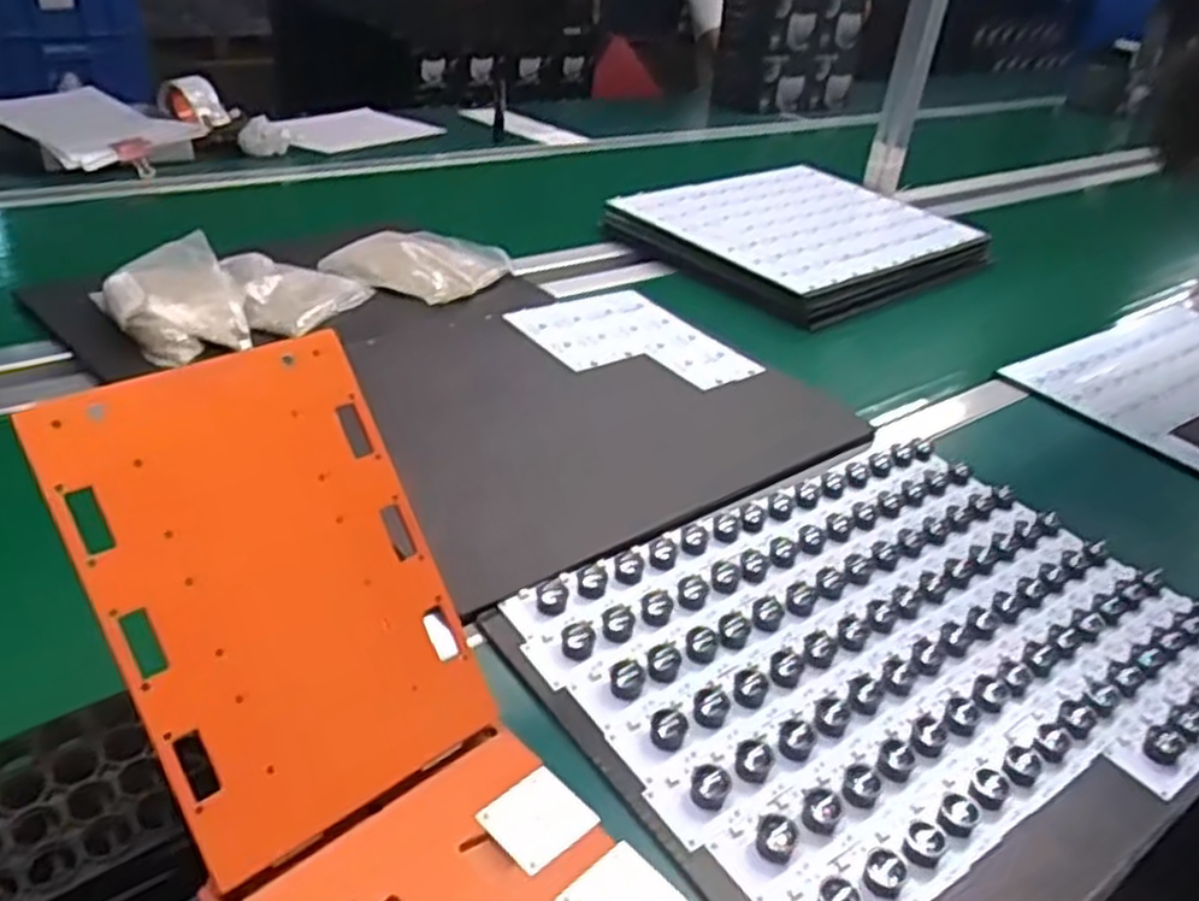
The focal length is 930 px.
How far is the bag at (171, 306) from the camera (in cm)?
92.4
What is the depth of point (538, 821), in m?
0.473
